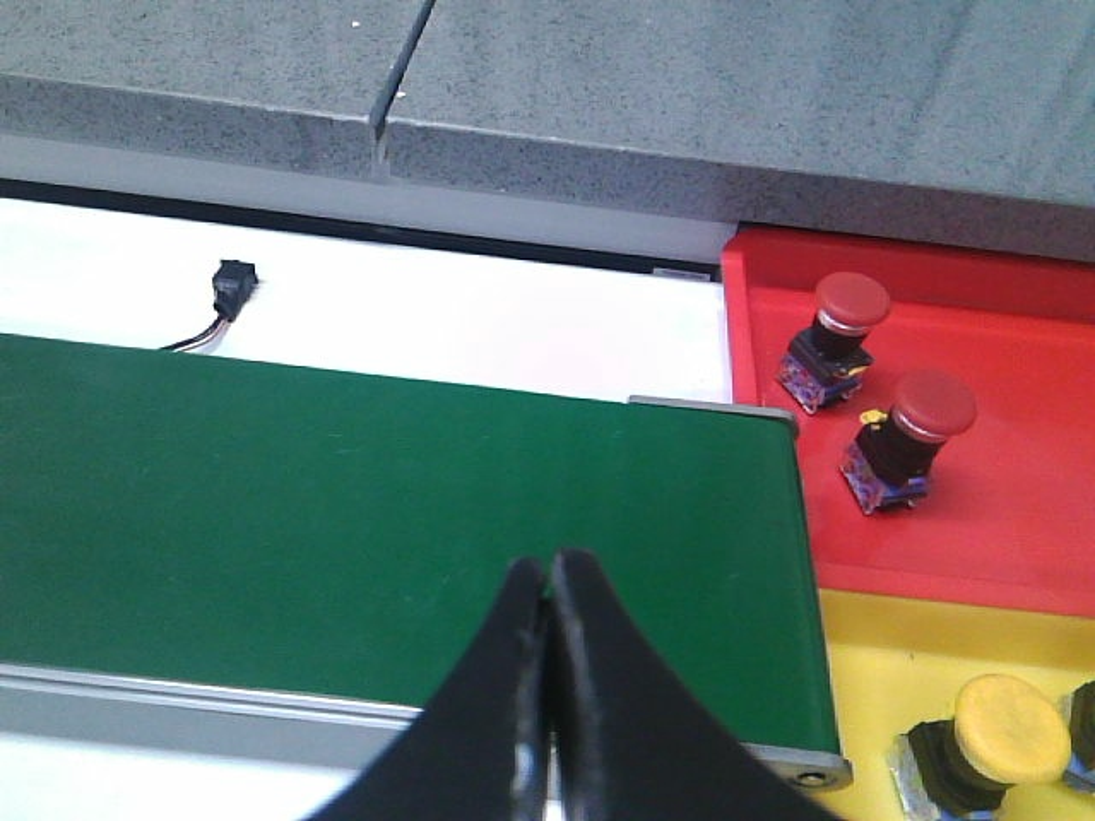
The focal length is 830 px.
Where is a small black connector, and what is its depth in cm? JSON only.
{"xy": [233, 281], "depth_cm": 50.5}
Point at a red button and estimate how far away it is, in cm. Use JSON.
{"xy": [852, 300], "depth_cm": 43.0}
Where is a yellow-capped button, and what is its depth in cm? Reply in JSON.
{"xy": [1010, 727], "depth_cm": 29.0}
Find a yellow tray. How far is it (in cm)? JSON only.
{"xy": [902, 654], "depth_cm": 38.4}
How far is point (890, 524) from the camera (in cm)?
42.9
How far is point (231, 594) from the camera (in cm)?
31.3
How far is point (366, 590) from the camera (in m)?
0.32
